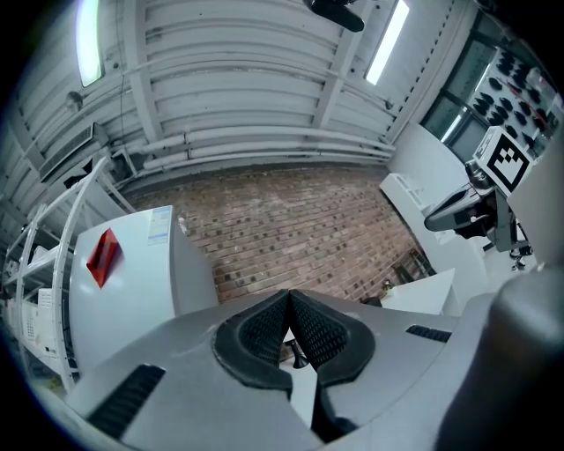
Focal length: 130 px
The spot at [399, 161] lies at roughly 1992 millimetres from the camera.
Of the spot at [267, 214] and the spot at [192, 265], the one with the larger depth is the spot at [267, 214].
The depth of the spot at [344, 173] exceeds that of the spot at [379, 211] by 239 millimetres.
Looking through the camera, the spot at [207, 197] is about 1089 millimetres away.
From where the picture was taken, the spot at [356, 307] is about 71 millimetres away.
